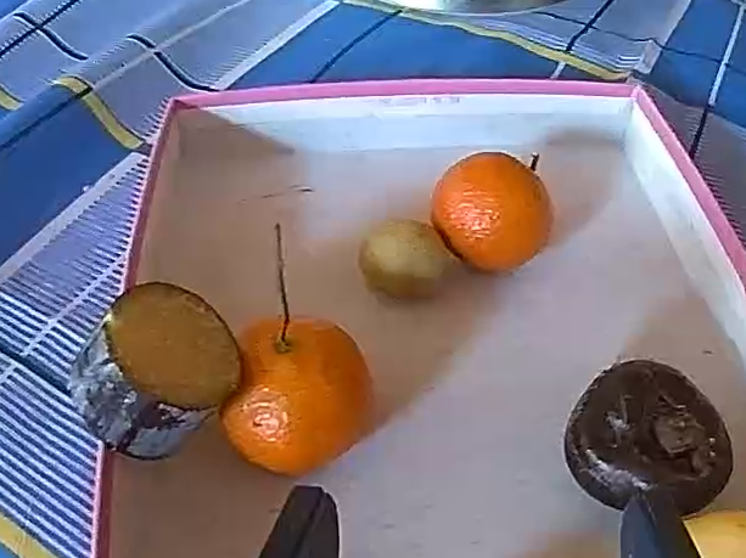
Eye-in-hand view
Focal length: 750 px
<question>After mirroring the image left-to-right, would the dark brown fruit at (640, 429) sit to the left or right of the small tan fruit at (404, 259)?</question>
<answer>left</answer>
<question>Ranked by vertical place in the image, with rank 1 nearest the top edge, which of the small tan fruit at (404, 259) or the dark brown fruit at (640, 429) has the lower-numbered rank?</question>
<answer>the small tan fruit</answer>
<question>If this photo were turned upside down, would the small tan fruit at (404, 259) show up to the left or right of the dark brown fruit at (640, 429)?</question>
<answer>right</answer>
